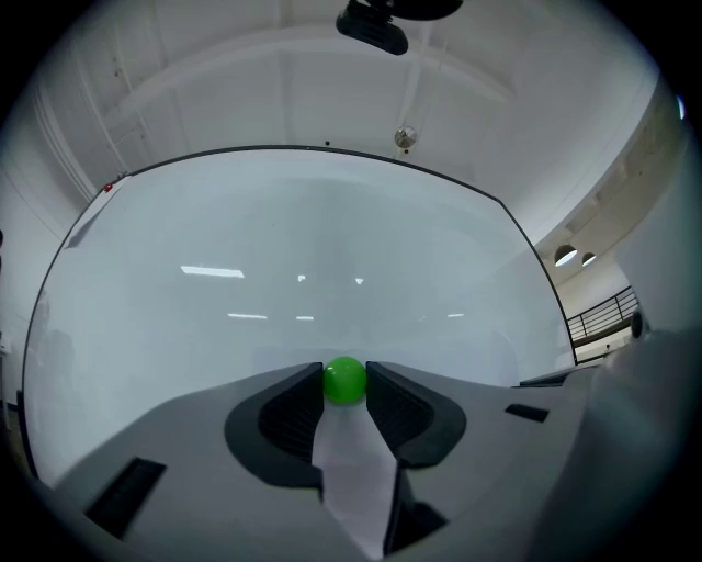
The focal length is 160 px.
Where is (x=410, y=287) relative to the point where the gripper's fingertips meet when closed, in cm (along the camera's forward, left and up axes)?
(4.0, -4.8, 4.7)

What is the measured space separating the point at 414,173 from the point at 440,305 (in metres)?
0.27

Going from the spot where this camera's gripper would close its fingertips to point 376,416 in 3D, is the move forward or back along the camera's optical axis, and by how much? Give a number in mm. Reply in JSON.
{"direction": "back", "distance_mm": 24}

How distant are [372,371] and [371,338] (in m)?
0.03

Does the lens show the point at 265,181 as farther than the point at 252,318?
Yes

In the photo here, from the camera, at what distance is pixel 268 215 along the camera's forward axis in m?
0.15

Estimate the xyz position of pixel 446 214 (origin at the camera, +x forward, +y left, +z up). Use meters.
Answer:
(0.231, -0.152, 0.105)

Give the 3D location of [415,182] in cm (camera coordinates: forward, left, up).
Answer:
(25.8, -11.3, 17.4)

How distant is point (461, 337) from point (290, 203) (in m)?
0.23

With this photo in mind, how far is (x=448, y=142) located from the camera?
163.1 cm

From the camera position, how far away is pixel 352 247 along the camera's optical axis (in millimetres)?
156

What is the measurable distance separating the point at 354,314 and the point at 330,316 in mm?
19

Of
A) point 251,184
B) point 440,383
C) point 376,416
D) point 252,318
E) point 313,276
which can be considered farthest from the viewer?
point 251,184

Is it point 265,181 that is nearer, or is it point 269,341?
point 269,341

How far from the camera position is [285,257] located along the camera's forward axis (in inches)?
5.36

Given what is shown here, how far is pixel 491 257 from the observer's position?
8.39 inches

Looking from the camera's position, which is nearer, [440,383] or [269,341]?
[440,383]

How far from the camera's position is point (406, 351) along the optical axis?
0.12m

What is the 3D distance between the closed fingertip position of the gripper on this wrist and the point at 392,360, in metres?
0.02

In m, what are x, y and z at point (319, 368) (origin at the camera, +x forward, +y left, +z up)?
(0.099, 0.020, -0.057)

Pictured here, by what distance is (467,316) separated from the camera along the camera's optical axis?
15.0 cm

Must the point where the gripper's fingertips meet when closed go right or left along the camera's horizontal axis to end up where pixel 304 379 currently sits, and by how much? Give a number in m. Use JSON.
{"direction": "left", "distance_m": 0.034}

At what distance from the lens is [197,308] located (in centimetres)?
9.9

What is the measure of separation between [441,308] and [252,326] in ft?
0.53

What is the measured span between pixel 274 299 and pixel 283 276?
2.0 cm

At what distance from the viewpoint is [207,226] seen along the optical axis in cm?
13.3

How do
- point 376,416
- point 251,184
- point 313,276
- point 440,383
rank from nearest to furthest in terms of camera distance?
point 440,383, point 376,416, point 313,276, point 251,184
